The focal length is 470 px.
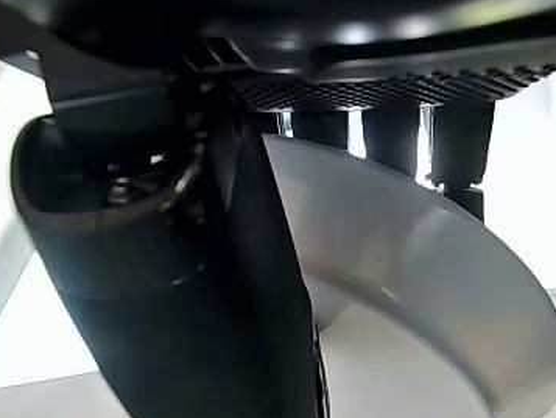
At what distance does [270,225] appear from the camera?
7.2 centimetres

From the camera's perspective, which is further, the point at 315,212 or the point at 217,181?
the point at 315,212

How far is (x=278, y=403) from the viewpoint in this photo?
7.6 cm

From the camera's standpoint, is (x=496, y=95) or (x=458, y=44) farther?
(x=496, y=95)

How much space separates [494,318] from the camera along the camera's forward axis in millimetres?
119

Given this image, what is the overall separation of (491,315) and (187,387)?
0.085 m

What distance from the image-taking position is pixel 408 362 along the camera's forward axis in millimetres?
119

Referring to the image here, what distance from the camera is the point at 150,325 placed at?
0.065 metres

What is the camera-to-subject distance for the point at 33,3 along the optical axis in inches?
2.14

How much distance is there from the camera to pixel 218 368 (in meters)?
0.070

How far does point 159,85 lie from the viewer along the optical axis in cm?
5.8

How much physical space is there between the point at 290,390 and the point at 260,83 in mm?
49

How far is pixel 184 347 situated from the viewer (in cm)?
6.7

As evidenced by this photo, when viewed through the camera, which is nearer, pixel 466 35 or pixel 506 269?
pixel 466 35

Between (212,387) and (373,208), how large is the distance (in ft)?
0.199

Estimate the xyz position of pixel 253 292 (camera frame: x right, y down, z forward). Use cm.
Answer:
(-0.3, 1.2, 6.8)

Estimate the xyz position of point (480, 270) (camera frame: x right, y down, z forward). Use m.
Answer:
(0.053, 0.016, 0.118)

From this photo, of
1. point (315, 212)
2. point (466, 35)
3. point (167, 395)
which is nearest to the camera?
point (466, 35)

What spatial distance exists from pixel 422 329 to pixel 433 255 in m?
0.019

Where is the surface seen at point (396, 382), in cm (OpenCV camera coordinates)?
(3.3, 4.8, 12.6)

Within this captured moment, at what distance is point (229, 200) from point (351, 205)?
0.057m

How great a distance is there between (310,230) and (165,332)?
0.054 metres

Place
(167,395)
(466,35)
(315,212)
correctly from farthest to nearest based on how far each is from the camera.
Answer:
(315,212) → (167,395) → (466,35)
